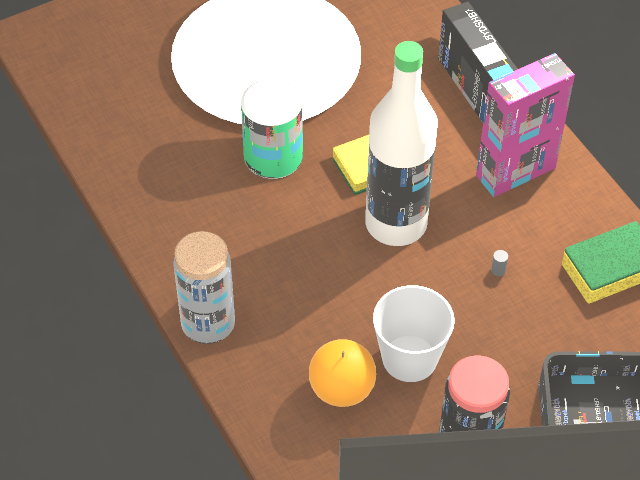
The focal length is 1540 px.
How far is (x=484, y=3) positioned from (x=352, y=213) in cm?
128.5

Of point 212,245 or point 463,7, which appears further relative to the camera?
point 463,7

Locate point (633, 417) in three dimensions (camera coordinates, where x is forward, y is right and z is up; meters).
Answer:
(1.711, 0.349, -0.198)

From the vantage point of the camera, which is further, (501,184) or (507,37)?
(507,37)

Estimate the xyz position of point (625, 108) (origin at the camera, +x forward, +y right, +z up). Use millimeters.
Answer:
(2894, 576, 248)

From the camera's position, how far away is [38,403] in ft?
8.247

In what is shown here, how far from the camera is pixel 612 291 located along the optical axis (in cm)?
180.3

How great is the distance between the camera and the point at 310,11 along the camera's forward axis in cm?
206.5

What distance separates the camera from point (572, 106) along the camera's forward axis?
2.896 meters

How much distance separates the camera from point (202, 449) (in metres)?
2.465

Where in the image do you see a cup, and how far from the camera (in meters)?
(412, 330), 1.765 meters

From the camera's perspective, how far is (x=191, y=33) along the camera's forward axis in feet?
6.687

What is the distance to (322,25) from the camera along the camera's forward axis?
2.051 meters

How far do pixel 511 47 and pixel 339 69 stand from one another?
1.051 m

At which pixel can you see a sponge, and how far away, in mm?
(605, 262), 1798 mm

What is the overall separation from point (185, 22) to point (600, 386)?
742 millimetres

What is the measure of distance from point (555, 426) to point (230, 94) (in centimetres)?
94.9

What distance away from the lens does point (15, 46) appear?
6.695 feet

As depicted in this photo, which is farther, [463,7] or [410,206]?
[463,7]
